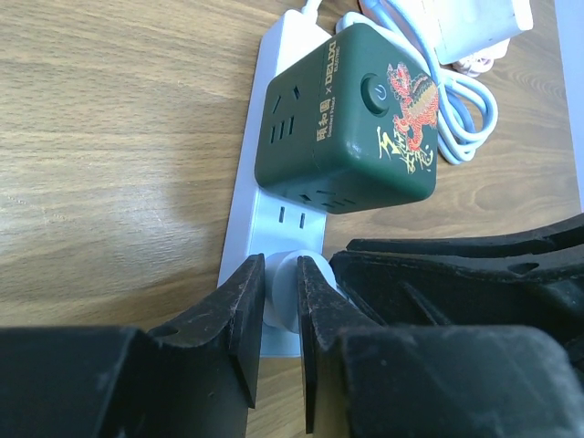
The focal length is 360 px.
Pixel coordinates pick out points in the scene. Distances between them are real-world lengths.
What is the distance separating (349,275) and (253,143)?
0.250 ft

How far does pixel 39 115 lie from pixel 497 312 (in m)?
0.18

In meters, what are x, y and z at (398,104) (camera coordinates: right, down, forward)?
(0.038, -0.044, 0.132)

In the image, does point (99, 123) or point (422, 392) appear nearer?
point (422, 392)

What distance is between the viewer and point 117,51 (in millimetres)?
153

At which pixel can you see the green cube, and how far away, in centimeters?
(351, 119), 11.5 centimeters

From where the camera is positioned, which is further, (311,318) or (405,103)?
(405,103)

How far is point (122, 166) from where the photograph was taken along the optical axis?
5.95 inches

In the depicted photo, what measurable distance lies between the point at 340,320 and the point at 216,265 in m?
0.10

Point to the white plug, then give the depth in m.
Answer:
(279, 290), 0.144 m

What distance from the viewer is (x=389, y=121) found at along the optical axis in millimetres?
127

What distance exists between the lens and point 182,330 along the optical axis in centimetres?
7.4

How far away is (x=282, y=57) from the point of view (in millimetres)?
175

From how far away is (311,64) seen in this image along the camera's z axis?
5.22 inches

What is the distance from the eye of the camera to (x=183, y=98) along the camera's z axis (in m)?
0.17

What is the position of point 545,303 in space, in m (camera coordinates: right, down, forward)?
(0.074, 0.023, 0.105)

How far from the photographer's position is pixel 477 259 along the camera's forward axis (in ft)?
0.43

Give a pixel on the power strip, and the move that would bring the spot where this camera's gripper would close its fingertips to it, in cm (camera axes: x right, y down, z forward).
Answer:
(274, 219), offset (-0.4, -1.8, 1.7)

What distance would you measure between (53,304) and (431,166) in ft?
0.51

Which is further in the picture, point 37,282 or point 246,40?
point 246,40
